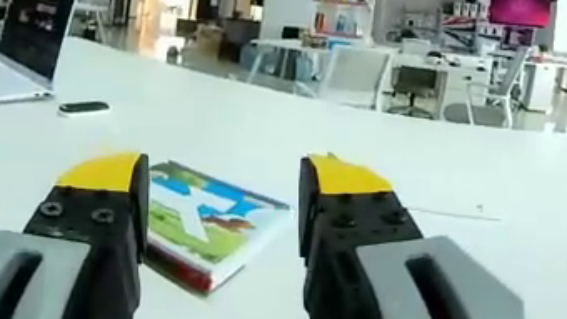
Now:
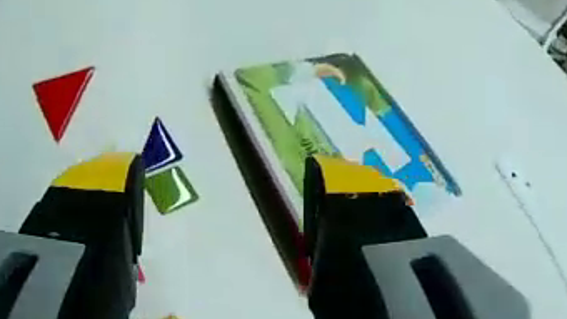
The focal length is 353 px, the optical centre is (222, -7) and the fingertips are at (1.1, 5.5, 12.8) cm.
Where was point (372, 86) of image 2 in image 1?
[191, 174]
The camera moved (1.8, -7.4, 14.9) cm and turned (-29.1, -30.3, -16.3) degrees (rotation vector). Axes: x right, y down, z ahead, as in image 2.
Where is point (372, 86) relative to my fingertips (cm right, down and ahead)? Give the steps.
In image 1: (191, 174)
Lens distortion: too large to triangulate
Estimated depth ~ 34.2 cm
Right of the camera ~ 15.9 cm
Down from the camera ~ 9.8 cm
From the fingertips = (right, down, depth) - fingertips = (15.9, 9.8, 34.2) - (1.1, 5.5, 12.8) = (14.8, 4.3, 21.4) cm
Between the fingers? no
